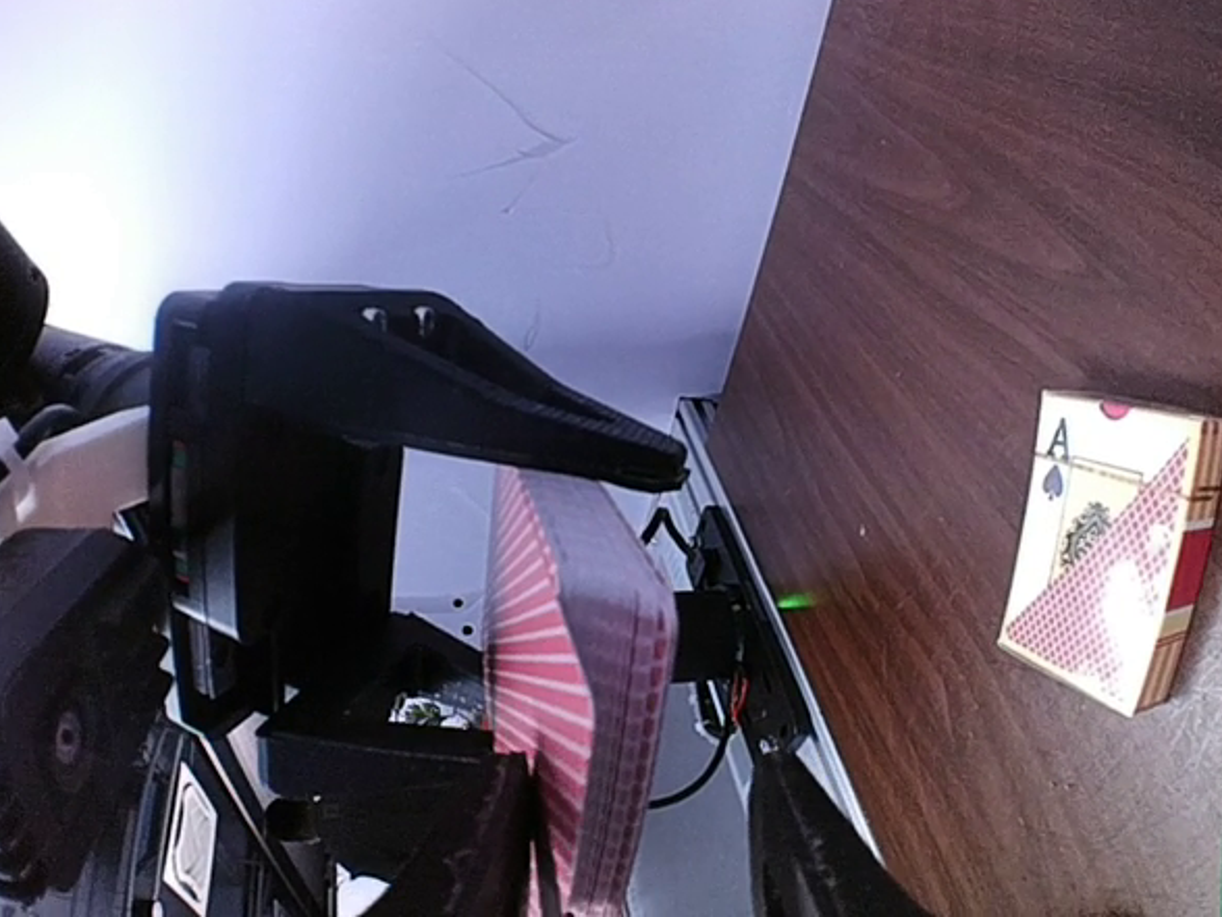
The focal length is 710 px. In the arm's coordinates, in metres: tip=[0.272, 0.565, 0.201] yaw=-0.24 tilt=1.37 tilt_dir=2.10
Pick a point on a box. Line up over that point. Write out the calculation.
Box: pixel (1127, 475)
Going straight down, the gripper lands at: (643, 790)
Gap right in the picture: about -0.023 m, after correcting for the viewing angle (in raw pixels, the point is right of the landing spot)
Gap up in the picture: about 0.061 m
Picture right, in the arm's axes = (cos(yaw), sin(yaw)) = (cos(-0.24), sin(-0.24)) = (0.971, -0.238)
Picture up, in the arm's axes = (-sin(yaw), cos(yaw)) = (0.238, 0.971)
Move = gap right * picture right + gap up * picture up = -0.023 * (0.971, -0.238) + 0.061 * (0.238, 0.971) = (-0.008, 0.065) m
Target = tip + move = (0.272, 0.565) + (-0.008, 0.065) = (0.264, 0.630) m
Distance to move = sqrt((-0.008)^2 + 0.065^2) = 0.065 m
Lined up before moving (within 0.02 m)? 0.065 >= 0.02, so no
